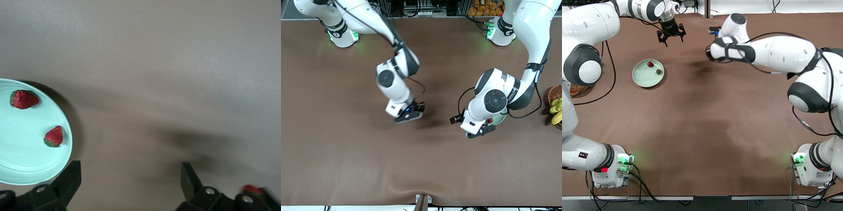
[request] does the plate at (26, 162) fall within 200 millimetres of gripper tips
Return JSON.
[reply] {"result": false}
